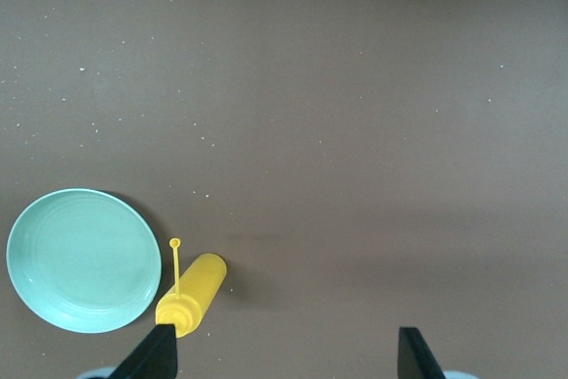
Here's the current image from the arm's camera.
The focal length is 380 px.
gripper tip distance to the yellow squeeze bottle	247 millimeters.
